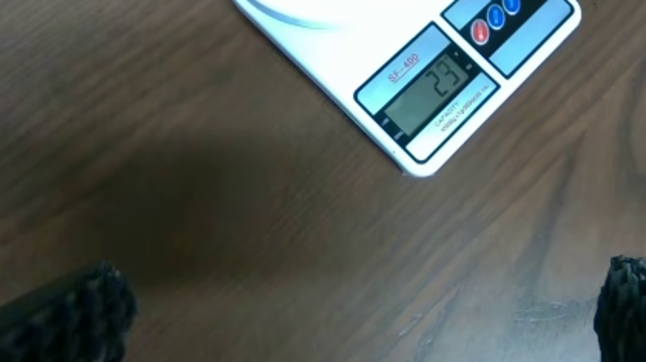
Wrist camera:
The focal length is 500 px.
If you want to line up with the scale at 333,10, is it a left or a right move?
Left.
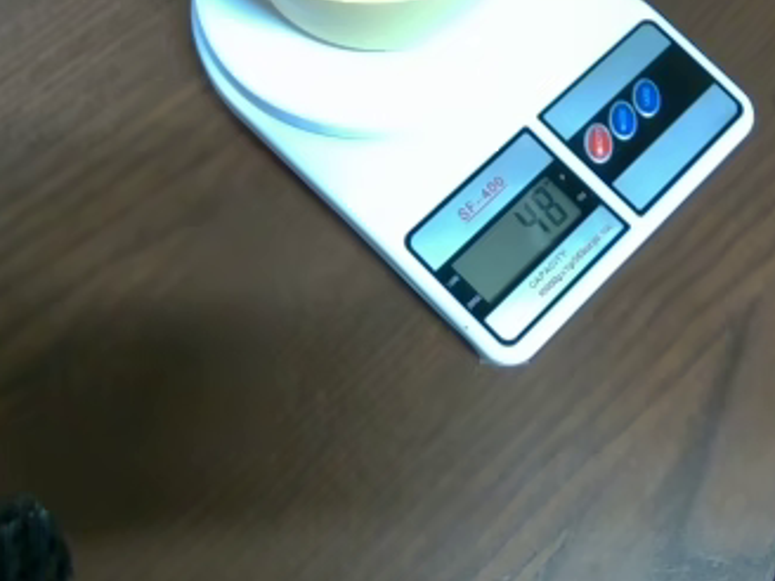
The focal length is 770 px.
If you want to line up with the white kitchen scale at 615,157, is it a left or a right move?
Right.
